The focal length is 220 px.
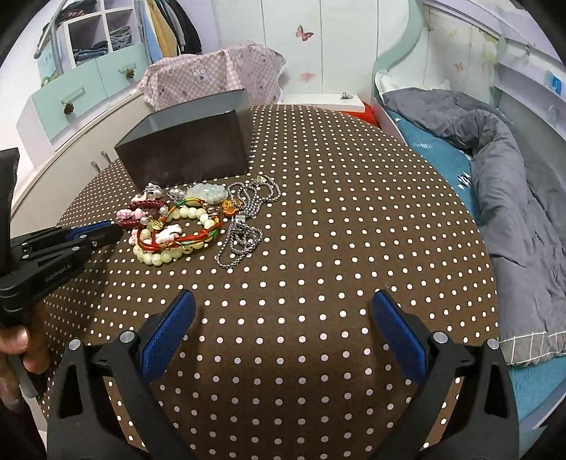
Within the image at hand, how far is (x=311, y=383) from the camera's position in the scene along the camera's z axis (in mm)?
91

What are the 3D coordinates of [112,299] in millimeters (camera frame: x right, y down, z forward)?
(-136, 56, 130)

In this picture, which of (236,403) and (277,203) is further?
(277,203)

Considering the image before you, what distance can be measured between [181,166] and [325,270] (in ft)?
0.56

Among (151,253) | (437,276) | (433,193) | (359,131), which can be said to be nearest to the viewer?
(437,276)

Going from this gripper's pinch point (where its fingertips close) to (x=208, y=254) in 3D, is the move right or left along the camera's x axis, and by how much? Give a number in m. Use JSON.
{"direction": "left", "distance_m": 0.054}

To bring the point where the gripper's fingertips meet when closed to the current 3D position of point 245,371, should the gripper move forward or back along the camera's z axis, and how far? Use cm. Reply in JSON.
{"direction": "back", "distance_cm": 3.1}

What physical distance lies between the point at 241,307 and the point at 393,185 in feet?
0.55

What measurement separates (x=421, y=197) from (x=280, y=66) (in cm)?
143.5

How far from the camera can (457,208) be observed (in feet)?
0.51

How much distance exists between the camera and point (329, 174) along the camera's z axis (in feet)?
0.65

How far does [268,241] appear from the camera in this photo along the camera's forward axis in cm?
15.5

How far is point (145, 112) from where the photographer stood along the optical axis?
2.657 ft

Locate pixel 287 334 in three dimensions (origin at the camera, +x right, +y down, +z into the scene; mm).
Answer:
(3, 57, 111)

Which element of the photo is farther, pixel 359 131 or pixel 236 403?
pixel 359 131

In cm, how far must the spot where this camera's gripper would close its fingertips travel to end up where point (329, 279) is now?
2.9

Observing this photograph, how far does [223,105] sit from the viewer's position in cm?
18.0

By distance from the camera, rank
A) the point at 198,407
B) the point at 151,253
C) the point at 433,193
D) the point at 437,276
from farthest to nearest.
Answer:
the point at 433,193 → the point at 151,253 → the point at 437,276 → the point at 198,407

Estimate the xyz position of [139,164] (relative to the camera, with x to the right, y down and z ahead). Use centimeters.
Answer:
(-15.2, -7.1, 19.0)

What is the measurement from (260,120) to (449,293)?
31.9cm

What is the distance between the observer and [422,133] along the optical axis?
0.82 metres

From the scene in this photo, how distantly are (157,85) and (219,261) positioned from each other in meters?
1.13

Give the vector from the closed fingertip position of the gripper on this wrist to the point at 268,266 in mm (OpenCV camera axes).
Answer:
(-10, -13, 12)

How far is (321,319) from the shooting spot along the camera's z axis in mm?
116

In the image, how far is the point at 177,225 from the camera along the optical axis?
0.547 ft

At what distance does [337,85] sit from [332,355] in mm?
1705
